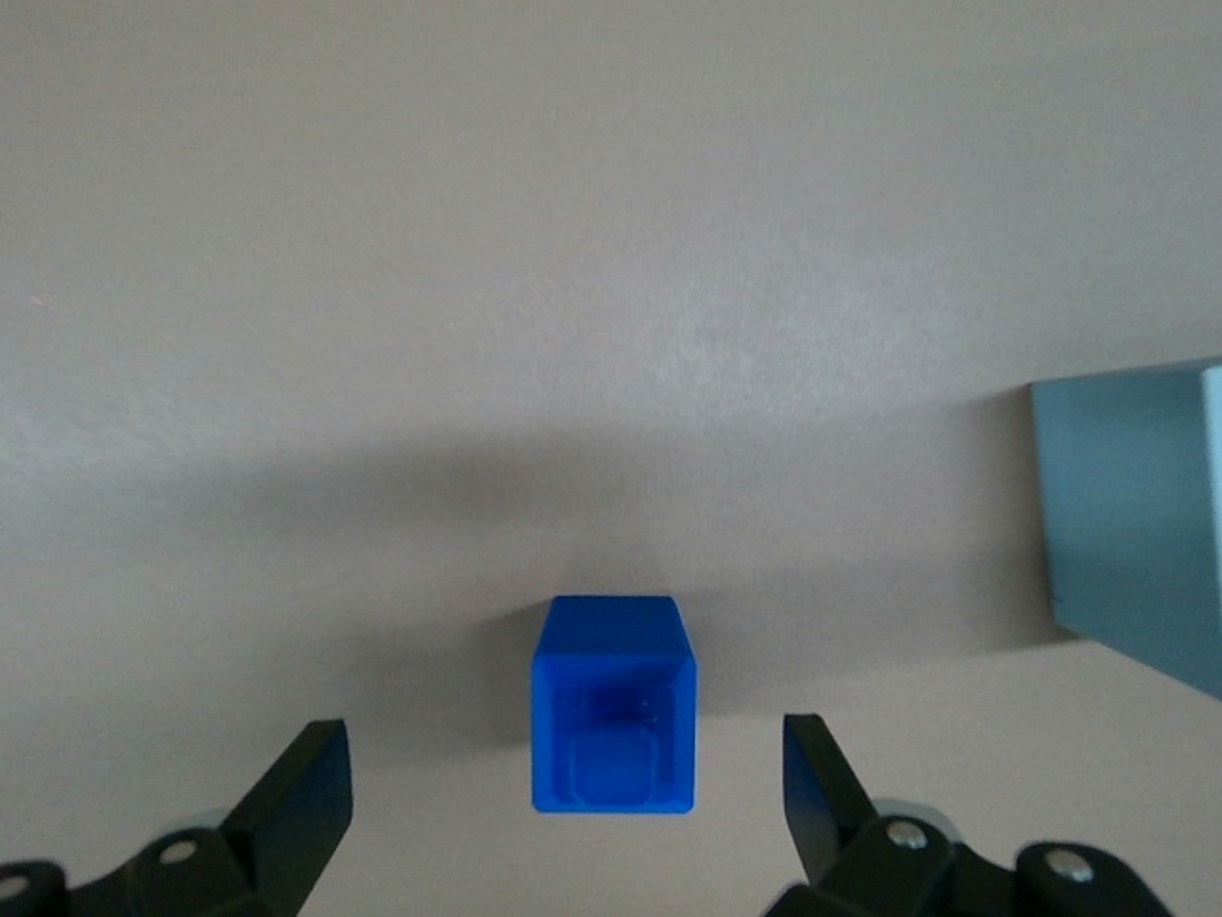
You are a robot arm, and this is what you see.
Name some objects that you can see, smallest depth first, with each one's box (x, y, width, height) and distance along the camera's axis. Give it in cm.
- blue plastic box: [531, 596, 166, 218]; 20.4 cm
- light blue box: [1033, 357, 189, 342]; 21.5 cm

